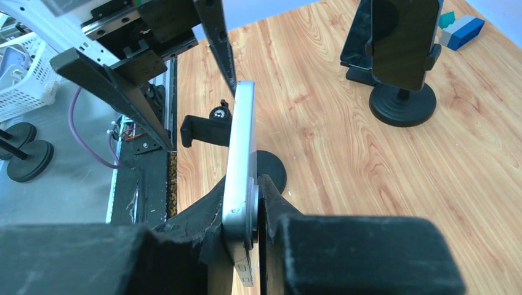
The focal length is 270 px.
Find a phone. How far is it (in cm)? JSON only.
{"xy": [405, 18], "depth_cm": 29.2}
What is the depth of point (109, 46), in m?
0.218
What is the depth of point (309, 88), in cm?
57.1
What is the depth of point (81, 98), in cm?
74.7
